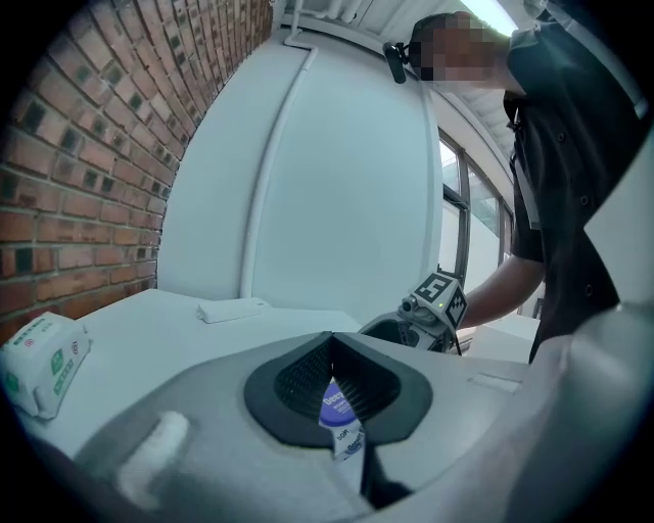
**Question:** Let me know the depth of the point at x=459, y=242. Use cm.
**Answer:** 141.1

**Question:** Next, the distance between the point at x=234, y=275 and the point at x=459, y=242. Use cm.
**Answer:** 201.9

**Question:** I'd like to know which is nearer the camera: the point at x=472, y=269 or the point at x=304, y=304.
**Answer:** point at x=304, y=304

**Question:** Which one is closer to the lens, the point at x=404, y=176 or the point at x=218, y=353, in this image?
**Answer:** point at x=218, y=353

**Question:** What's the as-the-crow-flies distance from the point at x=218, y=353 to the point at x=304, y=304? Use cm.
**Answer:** 40.4

